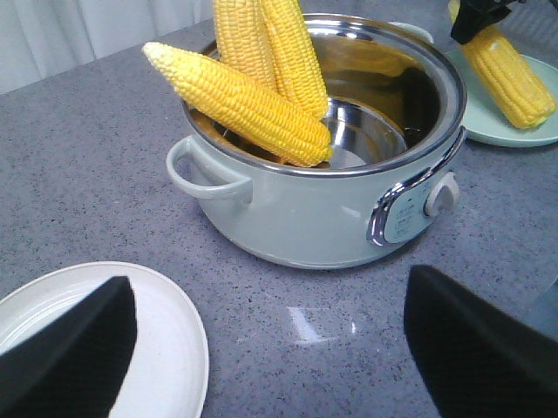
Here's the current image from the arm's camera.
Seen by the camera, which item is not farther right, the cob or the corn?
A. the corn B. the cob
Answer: A
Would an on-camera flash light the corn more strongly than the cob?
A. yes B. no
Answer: A
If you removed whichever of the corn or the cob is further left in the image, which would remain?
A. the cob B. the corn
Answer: A
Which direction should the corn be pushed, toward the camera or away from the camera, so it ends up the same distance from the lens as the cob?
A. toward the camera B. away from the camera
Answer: B
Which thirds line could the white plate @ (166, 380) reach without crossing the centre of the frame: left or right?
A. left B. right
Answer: A
